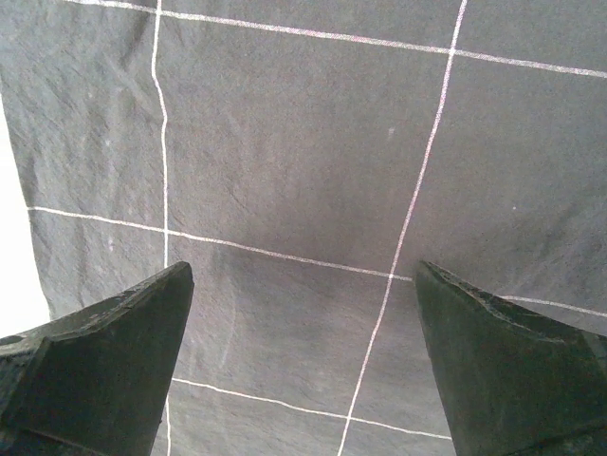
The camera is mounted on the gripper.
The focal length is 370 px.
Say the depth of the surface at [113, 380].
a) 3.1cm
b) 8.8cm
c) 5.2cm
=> b
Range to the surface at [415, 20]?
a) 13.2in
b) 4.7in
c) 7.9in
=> b
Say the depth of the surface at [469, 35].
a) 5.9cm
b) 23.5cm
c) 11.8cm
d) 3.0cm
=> c
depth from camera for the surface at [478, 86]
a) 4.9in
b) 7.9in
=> a
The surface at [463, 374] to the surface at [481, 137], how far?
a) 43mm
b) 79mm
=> b
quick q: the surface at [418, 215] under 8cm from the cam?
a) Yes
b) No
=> b
